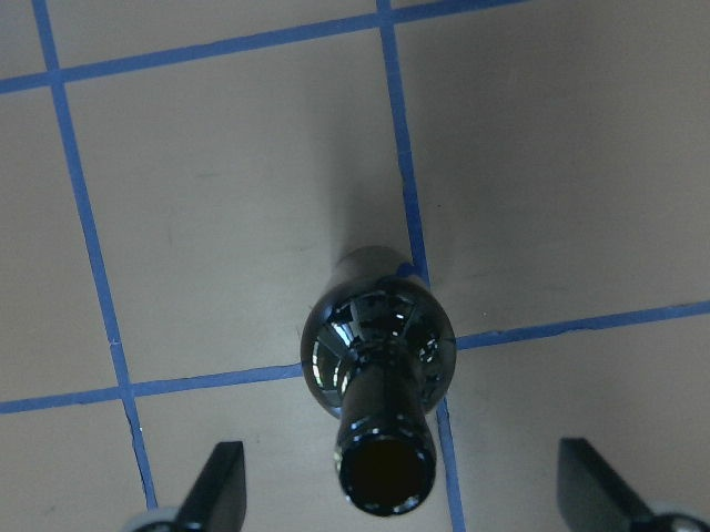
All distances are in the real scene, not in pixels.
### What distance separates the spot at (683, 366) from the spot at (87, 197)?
18.3 inches

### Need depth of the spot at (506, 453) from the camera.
15.8 inches

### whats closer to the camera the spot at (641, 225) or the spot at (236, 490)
The spot at (236, 490)

